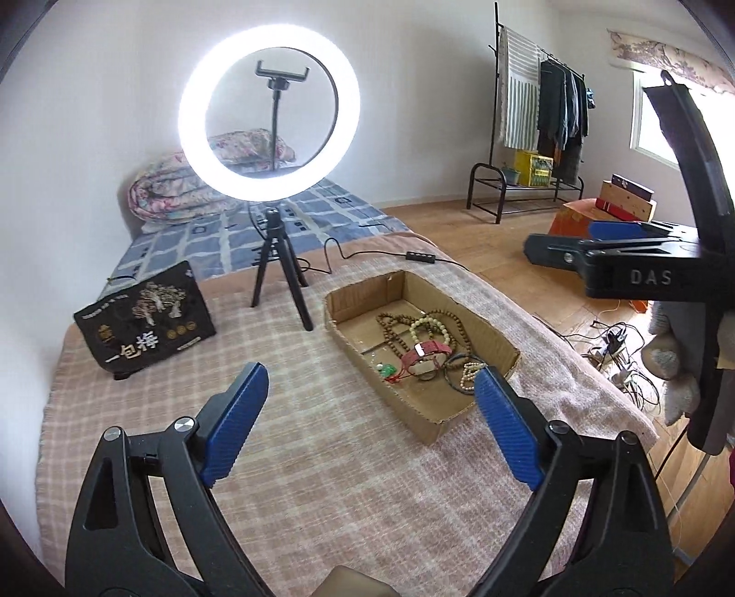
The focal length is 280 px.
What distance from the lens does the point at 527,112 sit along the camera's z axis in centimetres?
156.7

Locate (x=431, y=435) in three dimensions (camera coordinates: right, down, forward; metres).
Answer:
(0.068, 0.158, 0.274)

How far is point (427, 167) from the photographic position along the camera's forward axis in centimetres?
197.4

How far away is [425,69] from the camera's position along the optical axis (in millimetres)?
1506

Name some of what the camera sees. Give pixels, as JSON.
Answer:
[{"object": "green pendant", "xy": [387, 369]}]

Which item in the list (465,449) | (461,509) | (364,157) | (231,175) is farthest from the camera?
(364,157)

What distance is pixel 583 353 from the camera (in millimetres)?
799

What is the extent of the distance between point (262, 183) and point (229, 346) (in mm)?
265

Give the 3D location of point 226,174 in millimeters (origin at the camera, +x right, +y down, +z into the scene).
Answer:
(-188, -153, 319)

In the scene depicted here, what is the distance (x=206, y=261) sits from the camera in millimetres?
694

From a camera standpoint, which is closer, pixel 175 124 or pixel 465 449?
pixel 465 449

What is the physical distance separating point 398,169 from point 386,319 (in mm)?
1695

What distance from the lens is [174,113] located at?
40.64 inches

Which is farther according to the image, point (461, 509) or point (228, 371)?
point (228, 371)

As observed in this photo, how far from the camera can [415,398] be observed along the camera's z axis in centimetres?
34.6

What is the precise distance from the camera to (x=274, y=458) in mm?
276

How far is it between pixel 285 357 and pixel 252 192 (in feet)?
0.814

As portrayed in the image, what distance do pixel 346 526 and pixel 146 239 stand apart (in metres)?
1.199
